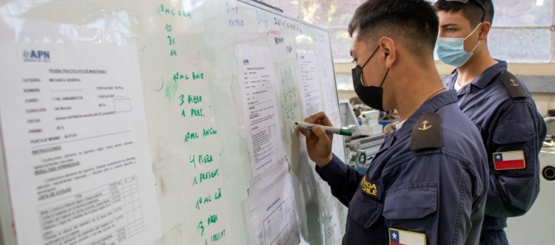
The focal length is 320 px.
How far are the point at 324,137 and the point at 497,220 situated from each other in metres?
1.01

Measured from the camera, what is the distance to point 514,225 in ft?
8.30

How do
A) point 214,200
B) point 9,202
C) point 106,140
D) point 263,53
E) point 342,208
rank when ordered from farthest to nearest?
point 342,208, point 263,53, point 214,200, point 106,140, point 9,202

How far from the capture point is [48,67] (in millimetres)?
496

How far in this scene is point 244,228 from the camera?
36.2 inches

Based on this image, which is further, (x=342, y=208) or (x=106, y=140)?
(x=342, y=208)

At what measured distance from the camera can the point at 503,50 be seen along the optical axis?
180 inches

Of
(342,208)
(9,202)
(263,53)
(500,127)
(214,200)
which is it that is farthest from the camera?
(342,208)

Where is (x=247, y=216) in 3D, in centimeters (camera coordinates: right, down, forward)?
(-9, 28, 94)

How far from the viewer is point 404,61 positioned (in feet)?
3.54

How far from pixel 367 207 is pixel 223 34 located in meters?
0.68

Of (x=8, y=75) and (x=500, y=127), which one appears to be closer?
(x=8, y=75)

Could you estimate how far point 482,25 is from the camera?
5.51 ft

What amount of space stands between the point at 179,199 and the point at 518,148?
1.51 metres

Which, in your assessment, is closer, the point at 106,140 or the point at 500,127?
the point at 106,140

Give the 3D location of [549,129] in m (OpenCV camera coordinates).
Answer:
(2.72, 0.07, 3.21)

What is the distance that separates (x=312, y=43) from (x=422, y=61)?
65 centimetres

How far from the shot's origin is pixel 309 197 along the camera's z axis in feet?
4.59

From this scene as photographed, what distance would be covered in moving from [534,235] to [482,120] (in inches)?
62.9

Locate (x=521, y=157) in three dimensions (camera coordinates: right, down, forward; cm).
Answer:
(111, 16, 146)

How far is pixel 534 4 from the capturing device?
4.30 metres

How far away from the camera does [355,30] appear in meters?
1.21

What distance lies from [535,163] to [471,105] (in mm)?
383
